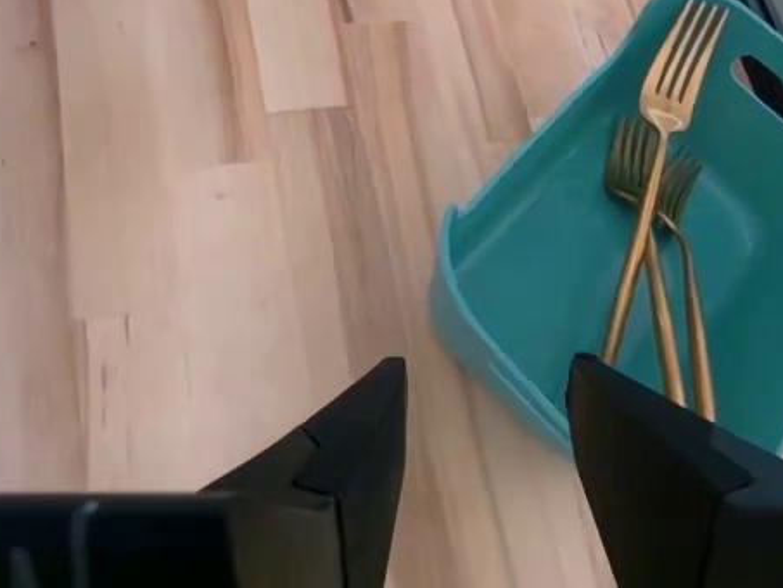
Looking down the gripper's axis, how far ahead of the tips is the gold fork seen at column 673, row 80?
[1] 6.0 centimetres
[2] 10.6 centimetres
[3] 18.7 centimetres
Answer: [3]
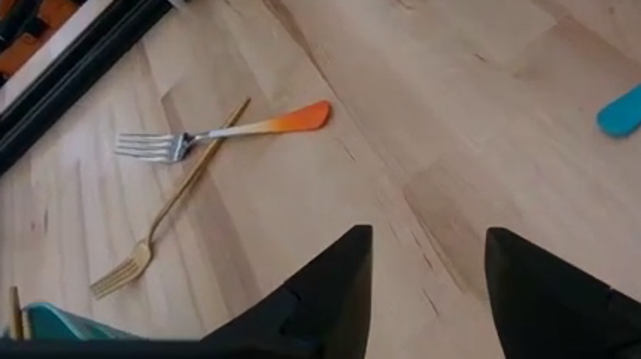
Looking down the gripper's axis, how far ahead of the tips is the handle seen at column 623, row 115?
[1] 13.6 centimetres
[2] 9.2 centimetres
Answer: [1]
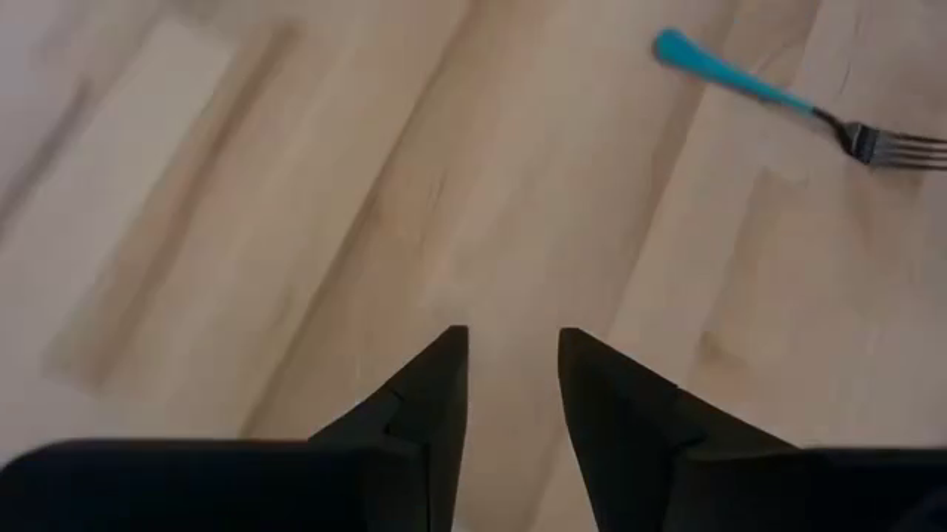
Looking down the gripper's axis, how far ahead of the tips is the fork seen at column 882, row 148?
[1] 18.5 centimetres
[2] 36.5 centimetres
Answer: [1]
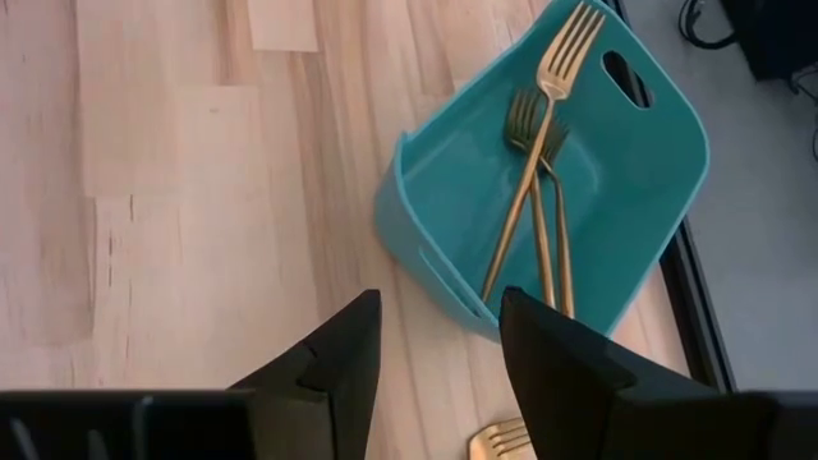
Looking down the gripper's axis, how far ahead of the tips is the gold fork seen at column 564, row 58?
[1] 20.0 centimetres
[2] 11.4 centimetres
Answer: [1]
